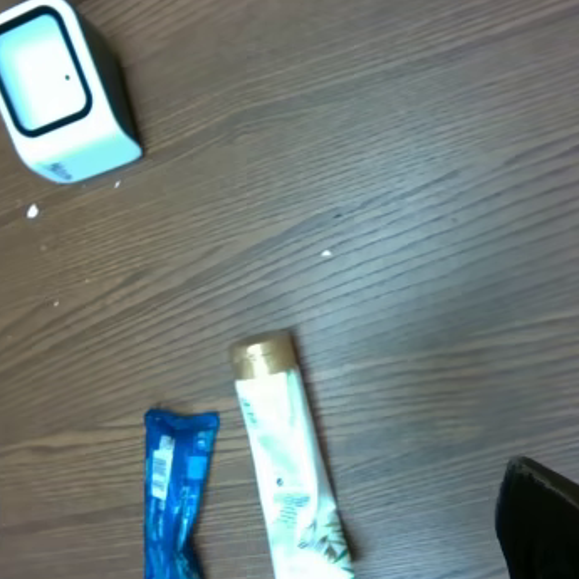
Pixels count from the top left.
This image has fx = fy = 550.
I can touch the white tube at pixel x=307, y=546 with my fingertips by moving 46 mm right, 260 mm down and 205 mm forward.
